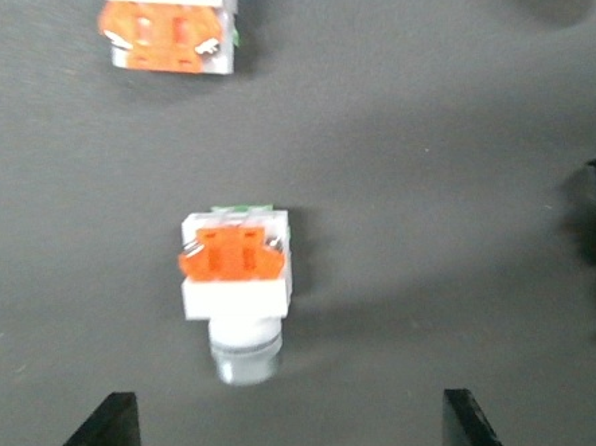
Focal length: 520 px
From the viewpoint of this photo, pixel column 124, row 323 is 22.9 cm away.
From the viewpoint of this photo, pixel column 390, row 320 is 22.2 cm away.
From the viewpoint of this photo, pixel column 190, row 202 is 21.1 cm away.
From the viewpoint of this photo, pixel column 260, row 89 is 19.7 cm away.
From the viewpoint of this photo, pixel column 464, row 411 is 13.2 cm away.
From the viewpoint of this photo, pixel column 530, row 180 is 20.1 cm away.
